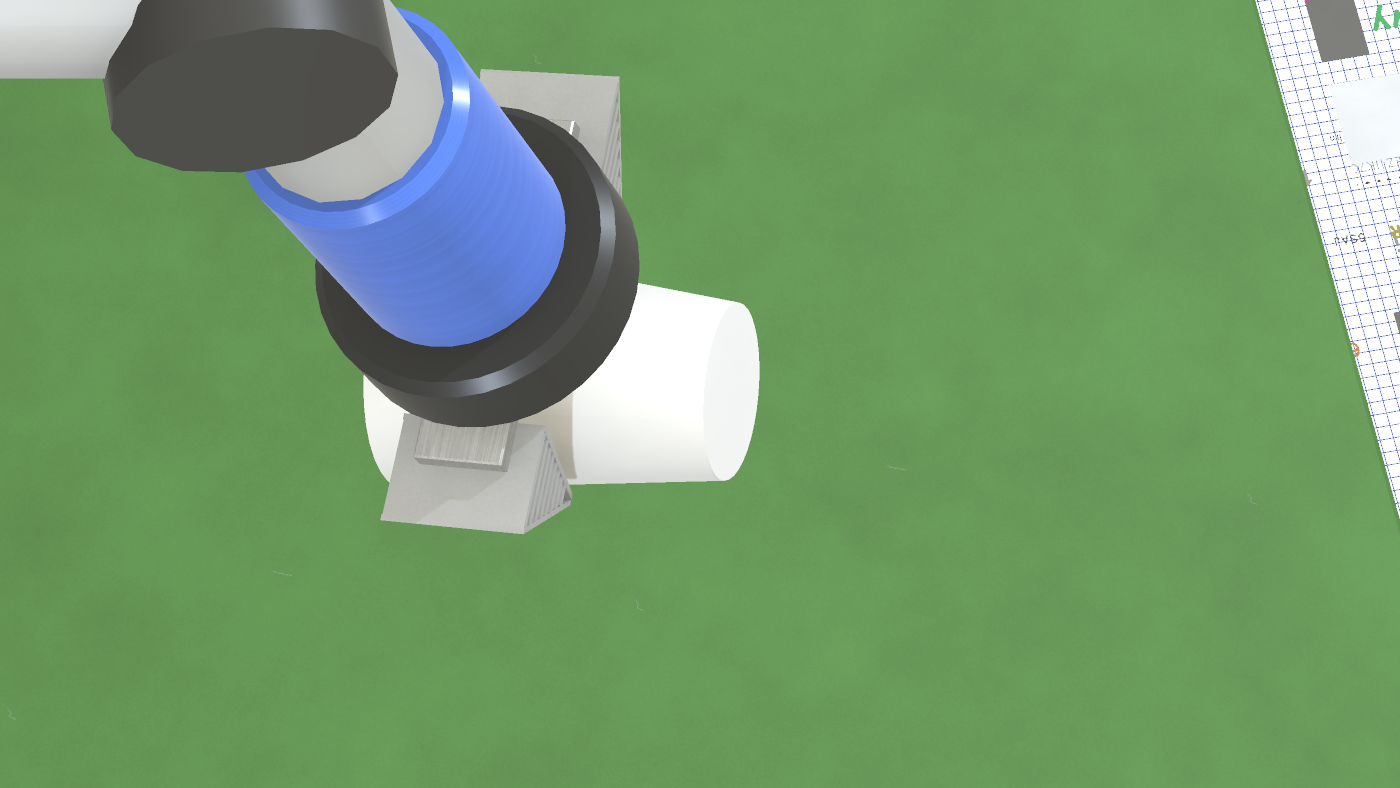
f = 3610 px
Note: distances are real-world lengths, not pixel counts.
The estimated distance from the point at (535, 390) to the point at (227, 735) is 37.1 centimetres.
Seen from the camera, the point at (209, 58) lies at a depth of 72.9 centimetres.
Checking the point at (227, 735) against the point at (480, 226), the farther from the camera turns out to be the point at (227, 735).
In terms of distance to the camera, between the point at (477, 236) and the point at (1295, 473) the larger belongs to the point at (1295, 473).
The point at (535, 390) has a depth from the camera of 88.8 centimetres.
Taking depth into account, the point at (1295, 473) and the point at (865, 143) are 19.6 centimetres apart.
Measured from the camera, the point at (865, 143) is 130.8 centimetres away.
